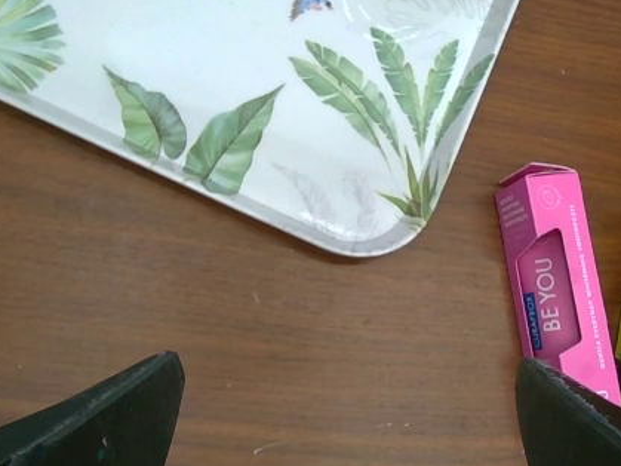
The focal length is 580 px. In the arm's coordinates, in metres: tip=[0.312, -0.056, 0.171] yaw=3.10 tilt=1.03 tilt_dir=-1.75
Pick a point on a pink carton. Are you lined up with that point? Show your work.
Pink carton: pixel (555, 284)
Going straight down, the gripper lands at: (289, 371)
Error right in the image ≈ 0.138 m
Error up in the image ≈ 0.046 m
Image right, in the arm's axes = (cos(yaw), sin(yaw)) = (cos(3.10), sin(3.10)) = (-0.999, 0.042)
Image up, in the arm's axes = (-sin(yaw), cos(yaw)) = (-0.042, -0.999)
Move = error right × image right + error up × image up = 0.138 × (-0.999, 0.042) + 0.046 × (-0.042, -0.999) = (-0.140, -0.040) m
New position = tip + move = (0.312, -0.056) + (-0.140, -0.040) = (0.172, -0.096) m
Length of the move = √((-0.140)² + (-0.040)²) = 0.146 m
Lined up (within 0.02 m)? 0.146 ≥ 0.02, so no
